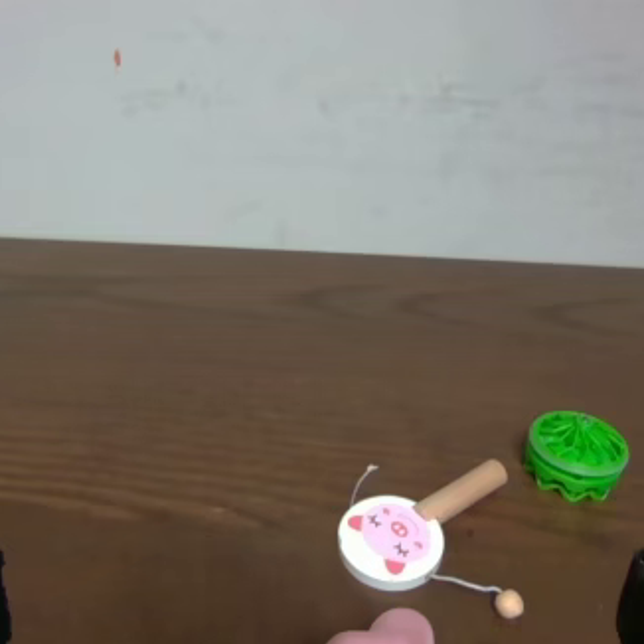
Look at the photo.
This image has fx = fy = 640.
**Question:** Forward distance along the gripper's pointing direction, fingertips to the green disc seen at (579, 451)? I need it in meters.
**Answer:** 0.213 meters more.

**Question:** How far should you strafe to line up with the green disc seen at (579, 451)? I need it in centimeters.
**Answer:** Just about 14.5 centimeters to the right.

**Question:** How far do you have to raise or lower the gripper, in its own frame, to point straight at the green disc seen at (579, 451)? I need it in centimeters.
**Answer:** Go 12.2 centimeters down.

